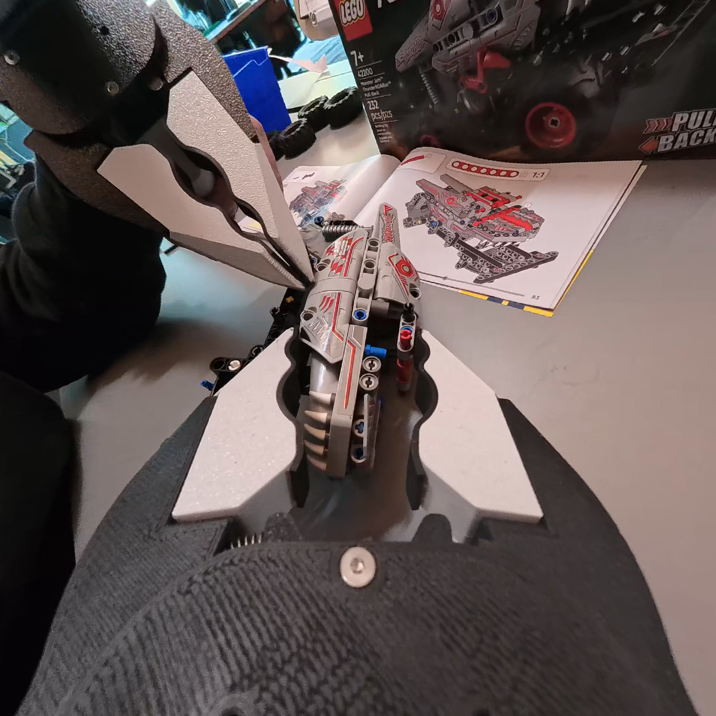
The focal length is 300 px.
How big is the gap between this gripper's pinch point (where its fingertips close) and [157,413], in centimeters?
21.9

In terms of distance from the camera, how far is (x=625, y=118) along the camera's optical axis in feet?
0.586

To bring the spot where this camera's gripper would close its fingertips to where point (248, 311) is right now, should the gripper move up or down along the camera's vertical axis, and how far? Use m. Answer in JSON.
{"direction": "up", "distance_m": 0.030}

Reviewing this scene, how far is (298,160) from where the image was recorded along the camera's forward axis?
0.441 metres

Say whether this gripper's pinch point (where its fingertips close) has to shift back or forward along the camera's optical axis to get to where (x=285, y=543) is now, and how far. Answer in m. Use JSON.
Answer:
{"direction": "back", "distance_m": 0.100}

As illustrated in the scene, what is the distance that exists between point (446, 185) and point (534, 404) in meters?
0.195

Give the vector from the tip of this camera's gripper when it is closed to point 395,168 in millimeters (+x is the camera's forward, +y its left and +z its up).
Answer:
(146, -38, 174)

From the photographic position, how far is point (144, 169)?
5.32 inches

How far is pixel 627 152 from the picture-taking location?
191 millimetres

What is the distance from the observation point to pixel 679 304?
141mm

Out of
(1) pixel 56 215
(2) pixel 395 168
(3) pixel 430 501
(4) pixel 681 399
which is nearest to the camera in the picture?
(3) pixel 430 501

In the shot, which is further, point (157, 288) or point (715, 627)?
point (157, 288)

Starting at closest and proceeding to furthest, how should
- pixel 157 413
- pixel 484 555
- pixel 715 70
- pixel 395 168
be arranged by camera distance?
pixel 484 555, pixel 715 70, pixel 157 413, pixel 395 168

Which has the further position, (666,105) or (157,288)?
(157,288)

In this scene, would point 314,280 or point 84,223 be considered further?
point 84,223

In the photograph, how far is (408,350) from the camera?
0.440 ft

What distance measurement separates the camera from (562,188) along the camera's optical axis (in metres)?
0.206

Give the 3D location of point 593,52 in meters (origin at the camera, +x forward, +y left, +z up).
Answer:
(0.164, -0.129, 0.167)

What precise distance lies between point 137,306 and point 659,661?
386 mm

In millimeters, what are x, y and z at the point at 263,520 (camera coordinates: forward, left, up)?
(67, 21, -36)

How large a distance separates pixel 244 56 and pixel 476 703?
2.345 feet

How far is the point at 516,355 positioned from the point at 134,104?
219 mm

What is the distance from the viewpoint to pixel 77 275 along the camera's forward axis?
253mm

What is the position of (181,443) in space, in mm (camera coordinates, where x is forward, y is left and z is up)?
(76, 44, -22)

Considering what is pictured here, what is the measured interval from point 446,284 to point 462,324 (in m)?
0.037

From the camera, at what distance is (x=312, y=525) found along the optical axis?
0.521 ft

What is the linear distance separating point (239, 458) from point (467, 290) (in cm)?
17.3
